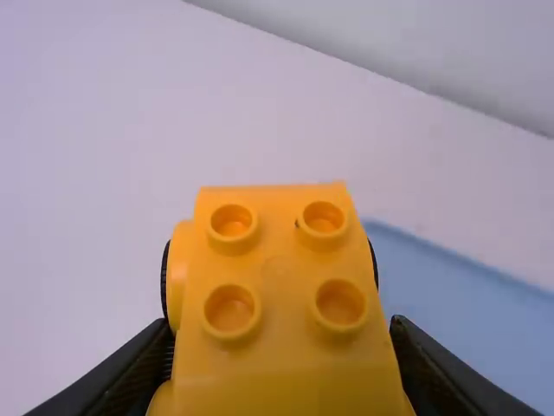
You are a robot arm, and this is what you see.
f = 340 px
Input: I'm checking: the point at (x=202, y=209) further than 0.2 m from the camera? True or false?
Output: False
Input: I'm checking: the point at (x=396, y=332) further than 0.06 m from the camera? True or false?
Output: True
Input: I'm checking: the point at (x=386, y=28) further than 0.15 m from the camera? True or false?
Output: True
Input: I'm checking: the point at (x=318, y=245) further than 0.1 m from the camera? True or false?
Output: False
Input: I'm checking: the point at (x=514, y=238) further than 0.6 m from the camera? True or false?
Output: False
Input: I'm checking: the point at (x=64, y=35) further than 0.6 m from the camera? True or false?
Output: False
